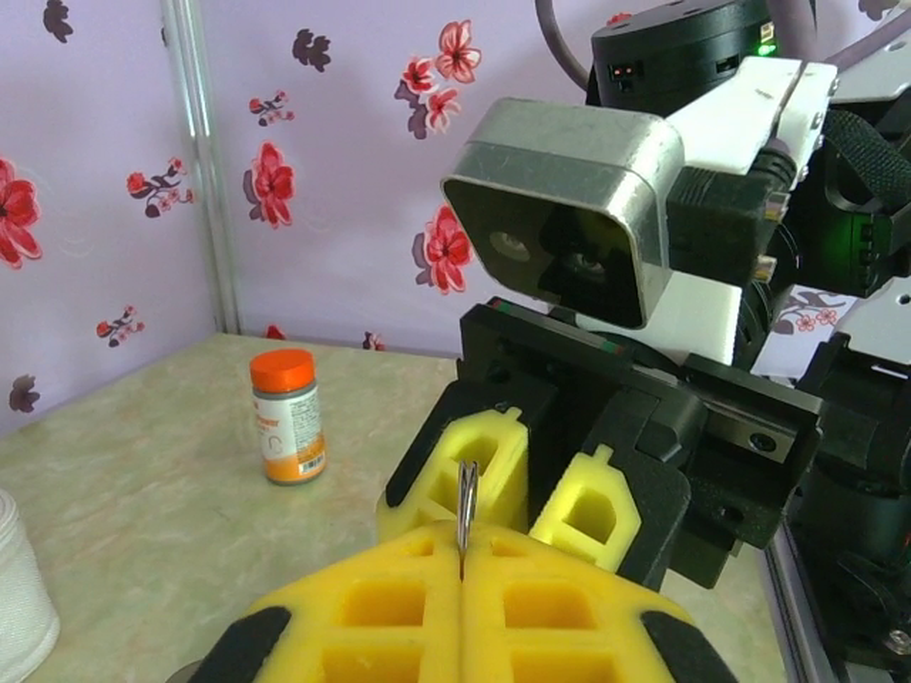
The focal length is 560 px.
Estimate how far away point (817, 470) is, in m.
0.371
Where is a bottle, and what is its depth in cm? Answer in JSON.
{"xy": [282, 376], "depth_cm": 44.9}
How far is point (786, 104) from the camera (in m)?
0.103
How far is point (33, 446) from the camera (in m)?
0.549
